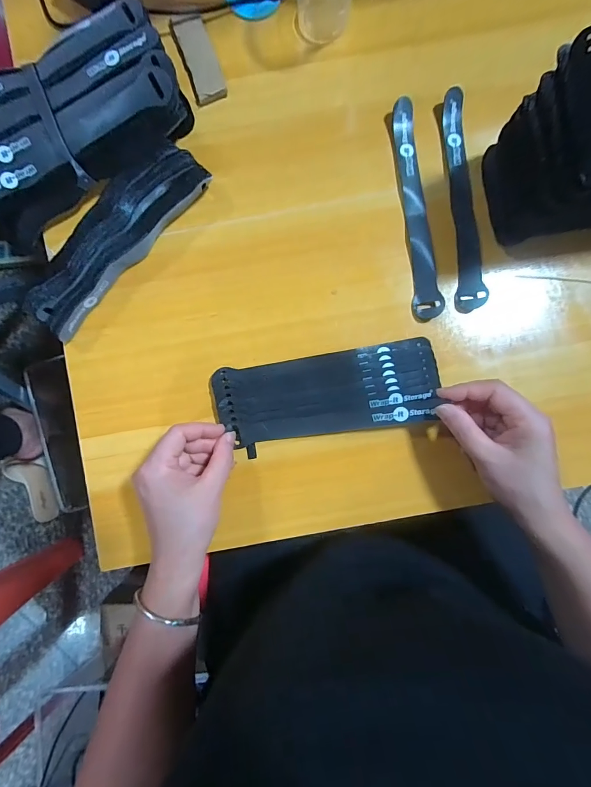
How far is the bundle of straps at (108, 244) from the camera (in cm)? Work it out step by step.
Edge pixels: (188, 151), (37, 319)
True size ≈ 20.6 cm
Size in pixels = √((188 − 37)² + (319 − 151)²) = 226 px
Focal length ≈ 360 px
Distance from the camera = focal length × true size ÷ size in pixels = 360 × 20.6 ÷ 226 = 32.8 cm
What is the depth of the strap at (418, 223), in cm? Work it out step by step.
Edge pixels: (403, 96), (429, 320)
True size ≈ 20.9 cm
Size in pixels = √((429 − 403)² + (320 − 96)²) = 226 px
Distance from the camera = focal length × true size ÷ size in pixels = 360 × 20.9 ÷ 226 = 33.3 cm
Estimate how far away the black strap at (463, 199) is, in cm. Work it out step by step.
Edge pixels: (456, 86), (473, 311)
True size ≈ 21.0 cm
Size in pixels = √((473 − 456)² + (311 − 86)²) = 226 px
Distance from the camera = focal length × true size ÷ size in pixels = 360 × 21.0 ÷ 226 = 33.5 cm
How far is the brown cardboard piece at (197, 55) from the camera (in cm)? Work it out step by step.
Edge pixels: (182, 16), (214, 102)
True size ≈ 8.9 cm
Size in pixels = √((214 − 182)² + (102 − 16)²) = 92 px
Distance from the camera = focal length × true size ÷ size in pixels = 360 × 8.9 ÷ 92 = 34.8 cm
